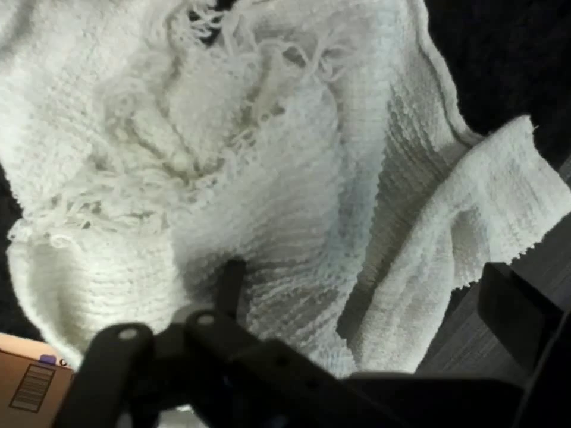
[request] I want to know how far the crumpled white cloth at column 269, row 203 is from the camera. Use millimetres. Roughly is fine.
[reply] 155 mm
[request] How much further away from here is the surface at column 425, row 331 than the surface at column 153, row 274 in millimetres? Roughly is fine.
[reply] 54 mm
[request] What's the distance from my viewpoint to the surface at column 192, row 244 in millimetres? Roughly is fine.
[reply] 156 mm
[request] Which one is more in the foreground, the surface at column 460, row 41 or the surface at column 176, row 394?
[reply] the surface at column 176, row 394
